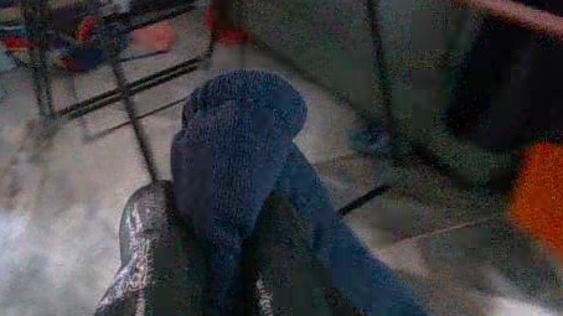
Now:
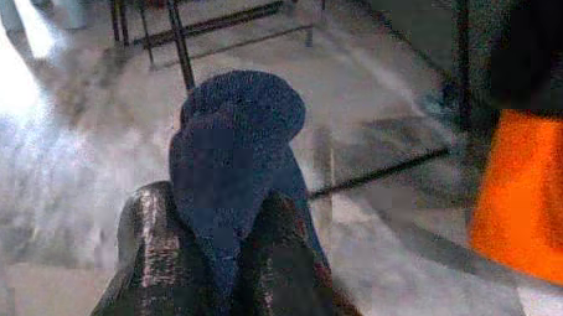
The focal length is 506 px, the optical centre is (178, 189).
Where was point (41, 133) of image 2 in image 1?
out of view
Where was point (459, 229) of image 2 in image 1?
[415, 261]
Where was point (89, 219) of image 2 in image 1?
[50, 309]
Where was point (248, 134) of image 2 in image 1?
on the gripper
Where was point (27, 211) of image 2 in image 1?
out of view
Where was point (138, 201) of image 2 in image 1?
on the gripper
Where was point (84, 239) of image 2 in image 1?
out of view
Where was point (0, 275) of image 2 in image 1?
out of view
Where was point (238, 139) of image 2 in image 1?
on the gripper
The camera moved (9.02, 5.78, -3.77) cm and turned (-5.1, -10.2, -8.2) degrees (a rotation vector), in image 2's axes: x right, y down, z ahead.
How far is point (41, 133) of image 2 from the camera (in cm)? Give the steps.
Match in image 1: out of view, so can't triangulate
Depth by eye: about 129.8 cm
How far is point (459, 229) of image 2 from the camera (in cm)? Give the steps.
Match in image 1: (415, 261)
Lens distortion: small
With the camera's turn undone = (415, 261) rotated by (5.1, 10.2, 8.2) degrees = (521, 264)
Disparity in x = 521 - 459 = 62 px
Pixels from centre = 521 - 178 = 343 px
Depth = (focal length * move right - pixels from centre * move ahead) / disparity = (506 * 9.02 - 343 * (-3.77)) / 62 = (4564.12 - (-1293.11)) / 62 = 5857.23 / 62 = 94.5 cm
